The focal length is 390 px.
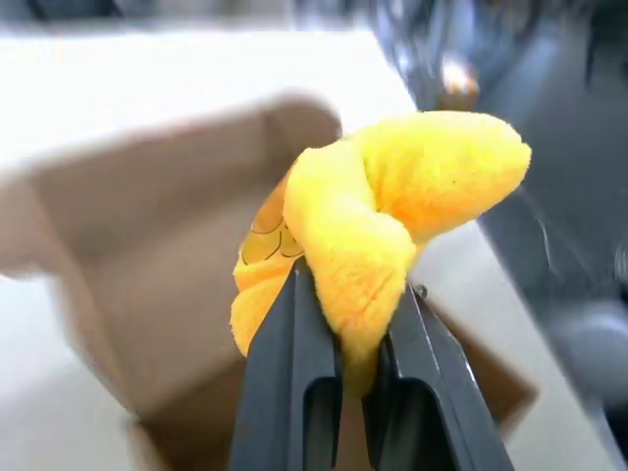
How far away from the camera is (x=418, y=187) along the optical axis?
8.6 centimetres

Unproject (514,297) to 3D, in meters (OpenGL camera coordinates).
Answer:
(0.141, -0.043, -0.271)

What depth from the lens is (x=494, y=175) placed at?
8.2 cm

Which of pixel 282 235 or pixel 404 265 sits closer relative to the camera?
pixel 404 265

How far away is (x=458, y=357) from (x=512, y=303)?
0.237 metres

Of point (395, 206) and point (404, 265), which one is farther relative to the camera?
point (395, 206)

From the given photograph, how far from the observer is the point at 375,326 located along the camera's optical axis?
0.062 meters

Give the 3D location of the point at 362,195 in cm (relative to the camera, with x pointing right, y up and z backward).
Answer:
(1.0, 0.9, -8.3)

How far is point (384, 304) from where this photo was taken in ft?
0.203

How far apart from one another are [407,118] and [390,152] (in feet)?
0.037

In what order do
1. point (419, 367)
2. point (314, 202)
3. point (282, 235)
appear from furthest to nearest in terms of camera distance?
point (282, 235) → point (314, 202) → point (419, 367)

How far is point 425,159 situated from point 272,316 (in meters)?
0.049

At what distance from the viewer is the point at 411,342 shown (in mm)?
61

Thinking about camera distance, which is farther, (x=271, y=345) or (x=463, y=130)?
(x=463, y=130)

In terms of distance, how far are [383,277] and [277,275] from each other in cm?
6.0

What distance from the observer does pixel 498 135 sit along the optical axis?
8.5 cm

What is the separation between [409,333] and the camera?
6.2 centimetres

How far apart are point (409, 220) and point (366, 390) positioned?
42mm

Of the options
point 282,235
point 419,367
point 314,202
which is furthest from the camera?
point 282,235

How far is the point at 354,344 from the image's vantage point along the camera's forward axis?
6.2cm

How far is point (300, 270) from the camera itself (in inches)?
2.93

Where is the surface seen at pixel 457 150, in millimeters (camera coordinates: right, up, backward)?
(31, 19, -84)
